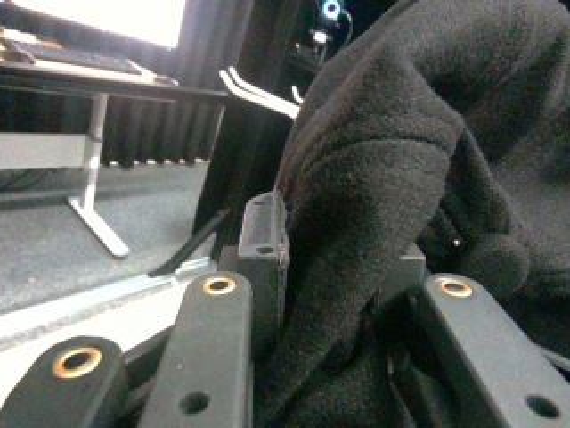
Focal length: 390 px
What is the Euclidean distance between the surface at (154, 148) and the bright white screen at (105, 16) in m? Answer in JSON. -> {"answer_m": 1.0}
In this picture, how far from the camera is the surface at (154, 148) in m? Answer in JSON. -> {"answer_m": 2.4}
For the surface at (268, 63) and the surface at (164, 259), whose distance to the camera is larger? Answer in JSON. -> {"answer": "surface at (164, 259)"}
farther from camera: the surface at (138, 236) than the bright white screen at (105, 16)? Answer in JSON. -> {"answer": true}
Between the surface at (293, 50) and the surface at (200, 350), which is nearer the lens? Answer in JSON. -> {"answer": "surface at (200, 350)"}
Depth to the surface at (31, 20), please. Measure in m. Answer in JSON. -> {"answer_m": 1.4}
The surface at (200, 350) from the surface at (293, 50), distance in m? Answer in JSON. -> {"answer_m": 1.4}
